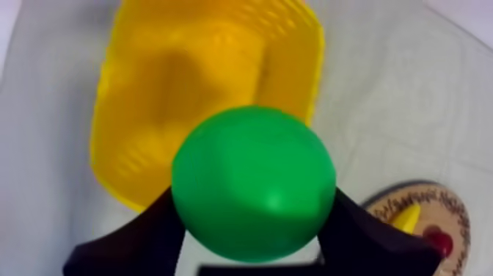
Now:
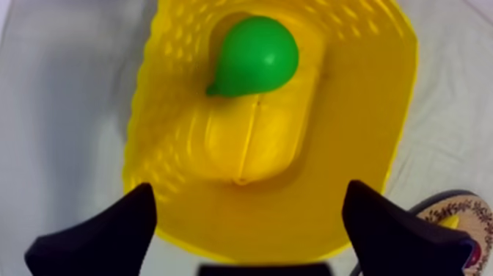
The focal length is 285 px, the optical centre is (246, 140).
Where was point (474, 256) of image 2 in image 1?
[447, 249]
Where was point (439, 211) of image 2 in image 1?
[399, 201]
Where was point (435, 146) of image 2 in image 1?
[387, 136]
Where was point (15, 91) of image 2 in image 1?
[19, 93]
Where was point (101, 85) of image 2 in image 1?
[85, 87]
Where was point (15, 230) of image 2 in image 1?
[12, 214]
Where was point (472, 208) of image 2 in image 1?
[438, 199]
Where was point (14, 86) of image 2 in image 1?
[18, 89]
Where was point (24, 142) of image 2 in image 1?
[24, 136]
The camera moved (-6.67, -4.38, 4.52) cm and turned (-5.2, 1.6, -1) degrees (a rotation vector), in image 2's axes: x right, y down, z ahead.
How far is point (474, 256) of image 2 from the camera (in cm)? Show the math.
Same point in image 1: (447, 249)
Lens distortion: too large to triangulate
Depth by eye ≈ 31.2 cm
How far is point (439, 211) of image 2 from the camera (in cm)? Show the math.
Same point in image 1: (399, 201)
Lens distortion: too large to triangulate
Depth by eye ≈ 32.0 cm
